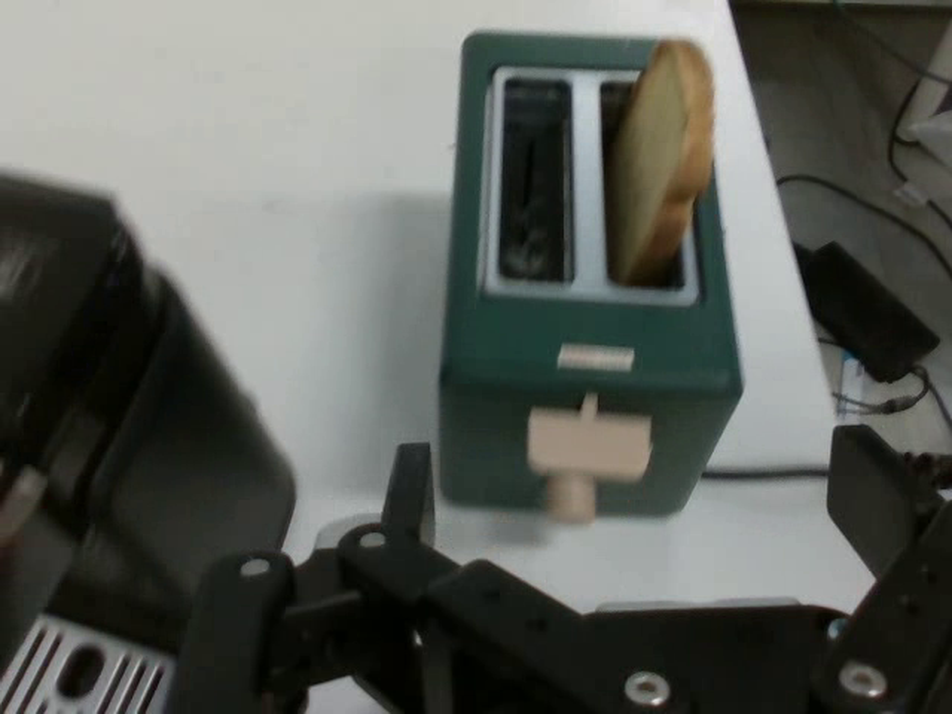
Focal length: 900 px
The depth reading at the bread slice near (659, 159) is 402 millimetres.
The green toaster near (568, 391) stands 164 millimetres high.
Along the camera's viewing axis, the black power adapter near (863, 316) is 1247 millimetres out.
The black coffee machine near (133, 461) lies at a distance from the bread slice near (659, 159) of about 251 millimetres.
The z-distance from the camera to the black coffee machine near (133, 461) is 319 millimetres.
